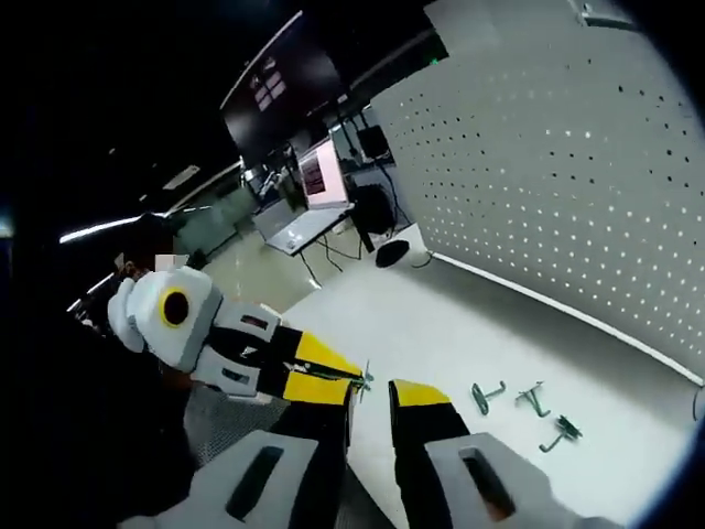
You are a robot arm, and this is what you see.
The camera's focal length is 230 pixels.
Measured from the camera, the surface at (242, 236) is 493 cm away.
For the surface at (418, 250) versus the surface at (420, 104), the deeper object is the surface at (418, 250).
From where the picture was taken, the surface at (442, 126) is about 29 cm away.
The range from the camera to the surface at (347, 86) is 45 cm.
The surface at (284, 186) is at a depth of 421 cm.
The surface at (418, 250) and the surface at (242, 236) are 536 cm apart.
